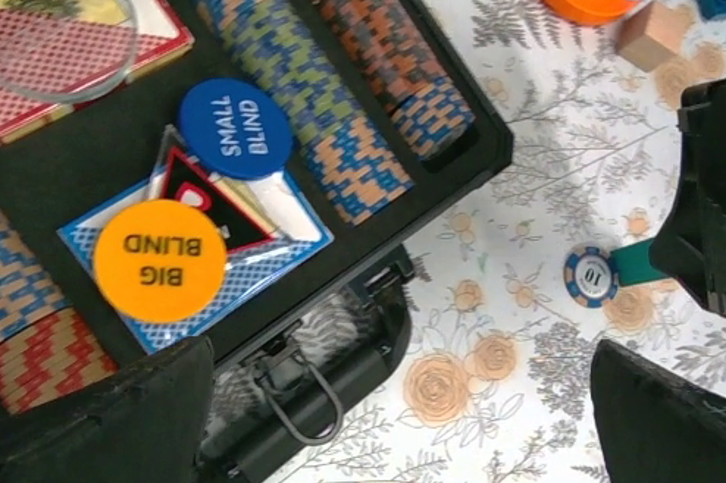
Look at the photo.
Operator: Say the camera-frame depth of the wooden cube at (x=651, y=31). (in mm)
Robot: 417
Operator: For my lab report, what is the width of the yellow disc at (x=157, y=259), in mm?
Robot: 48
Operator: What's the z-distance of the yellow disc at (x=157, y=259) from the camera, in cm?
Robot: 24.3
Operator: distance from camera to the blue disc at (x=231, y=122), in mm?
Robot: 268
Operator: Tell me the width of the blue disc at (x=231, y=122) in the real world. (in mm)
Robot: 48
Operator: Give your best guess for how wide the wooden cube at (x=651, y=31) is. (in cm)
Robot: 4.5
